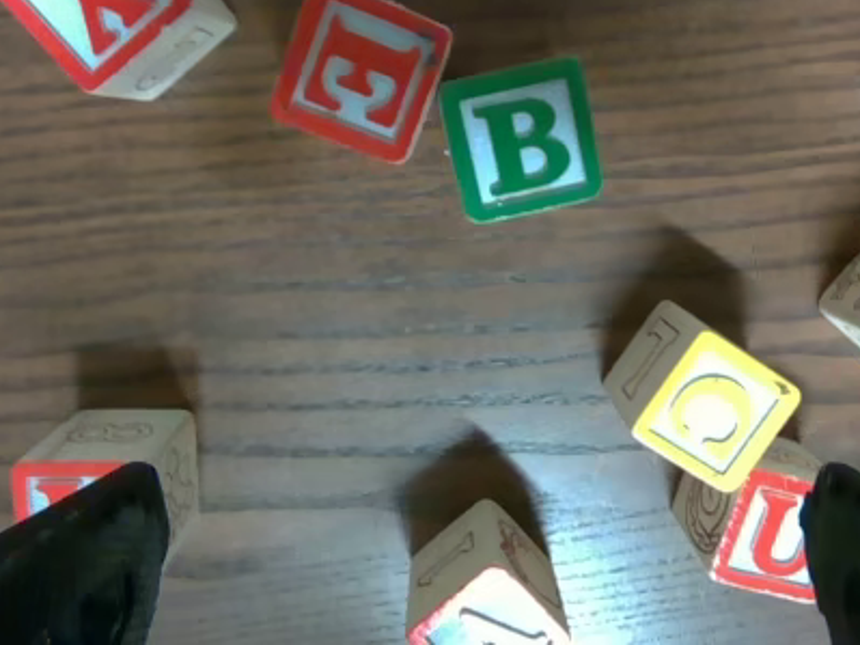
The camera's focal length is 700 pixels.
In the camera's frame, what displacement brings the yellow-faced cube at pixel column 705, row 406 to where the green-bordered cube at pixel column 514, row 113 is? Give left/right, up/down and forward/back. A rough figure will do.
Left by 0.04 metres, up by 0.06 metres, back by 0.01 metres
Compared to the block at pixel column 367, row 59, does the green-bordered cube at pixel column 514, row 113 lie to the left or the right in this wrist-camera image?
Right
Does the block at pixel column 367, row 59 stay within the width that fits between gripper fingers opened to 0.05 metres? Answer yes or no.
Yes
